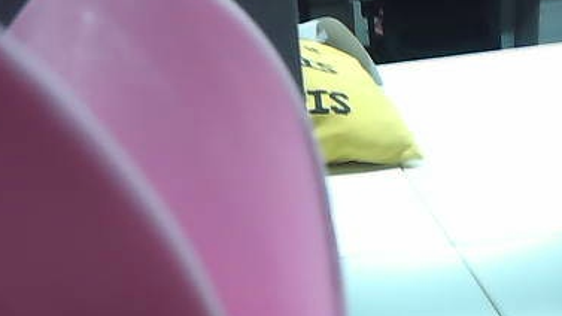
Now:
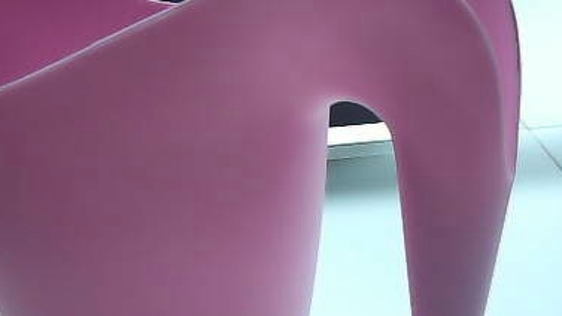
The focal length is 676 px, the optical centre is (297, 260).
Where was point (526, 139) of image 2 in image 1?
[451, 259]
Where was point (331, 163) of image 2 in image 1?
hidden
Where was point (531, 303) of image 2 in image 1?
out of view
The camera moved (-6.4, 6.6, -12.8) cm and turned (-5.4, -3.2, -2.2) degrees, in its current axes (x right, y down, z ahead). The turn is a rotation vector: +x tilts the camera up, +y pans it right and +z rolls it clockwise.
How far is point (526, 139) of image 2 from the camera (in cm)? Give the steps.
In image 1: (451, 259)
Lens distortion: small
Without the rotation = (451, 259) rotated by (5.4, 3.2, 2.2) degrees = (493, 201)
Disparity in y = 201 - 139 = 62 px
Pixels from centre = 201 - 260 = -59 px
Depth = (focal length × move down - pixels from centre × move ahead) / disparity = (676 × 6.6 - (-59) × (-12.8)) / 62 = (4461.6 - 755.2) / 62 = 3706.4 / 62 = 59.8 cm
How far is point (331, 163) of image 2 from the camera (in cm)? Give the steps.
In image 1: hidden, so can't triangulate
Depth ≈ 58.9 cm
